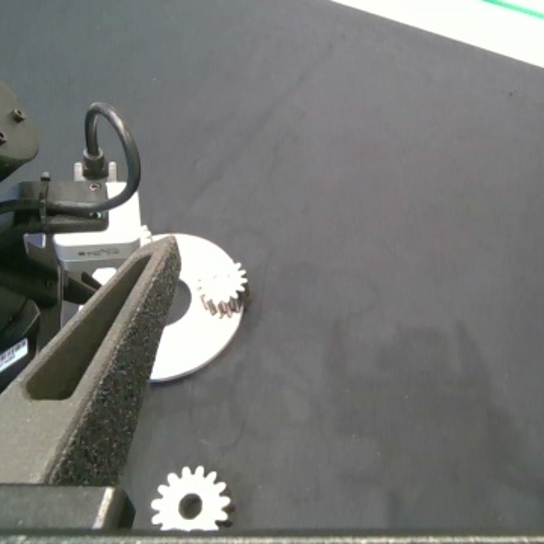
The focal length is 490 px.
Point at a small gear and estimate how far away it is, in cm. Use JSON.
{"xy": [192, 505], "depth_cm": 34.8}
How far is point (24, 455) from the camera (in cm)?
6.8
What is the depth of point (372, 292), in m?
0.444
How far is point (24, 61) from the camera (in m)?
0.606
